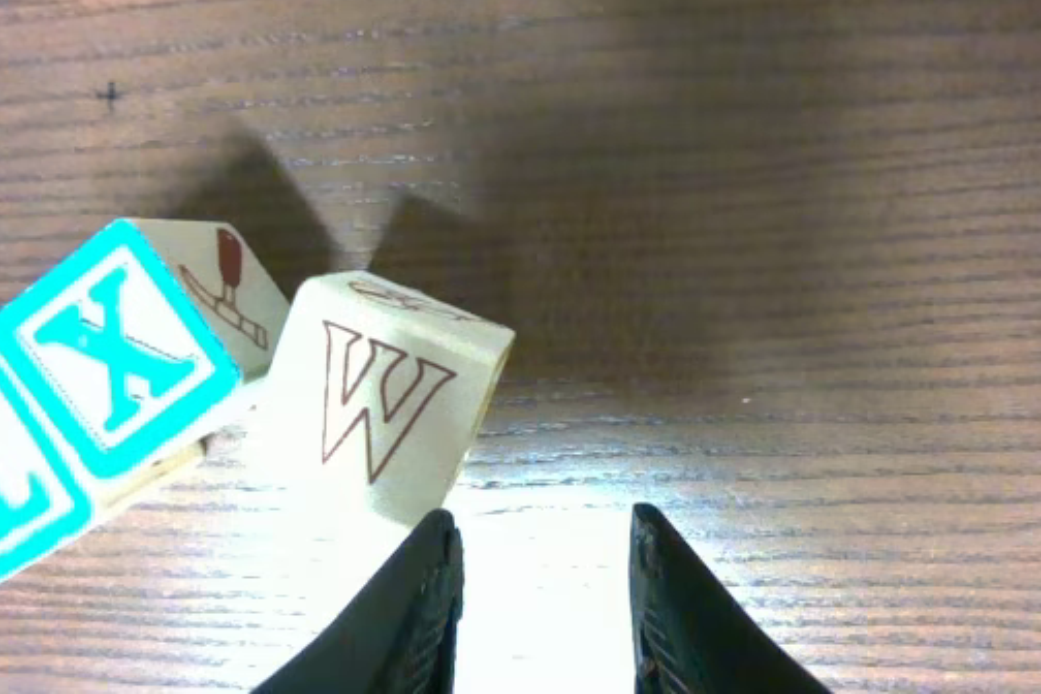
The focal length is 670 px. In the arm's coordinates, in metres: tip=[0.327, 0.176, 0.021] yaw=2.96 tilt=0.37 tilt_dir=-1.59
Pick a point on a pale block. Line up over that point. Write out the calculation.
Pale block: at (387, 364)
Where the gripper would land: (541, 491)
Error right in the picture ≈ -0.020 m
Error up in the picture ≈ 0.028 m
Picture right, in the arm's axes = (cos(yaw), sin(yaw)) = (cos(2.96), sin(2.96)) = (-0.984, 0.181)
Picture up, in the arm's axes = (-sin(yaw), cos(yaw)) = (-0.181, -0.984)
Move = error right × picture right + error up × picture up = -0.020 × (-0.984, 0.181) + 0.028 × (-0.181, -0.984) = (0.015, -0.031) m
Target = tip + move = (0.327, 0.176) + (0.015, -0.031) = (0.342, 0.145) m
Distance to move = √(0.015² + (-0.031)²) = 0.034 m
Lined up before the move (within 0.02 m)? 0.034 ≥ 0.02, so no
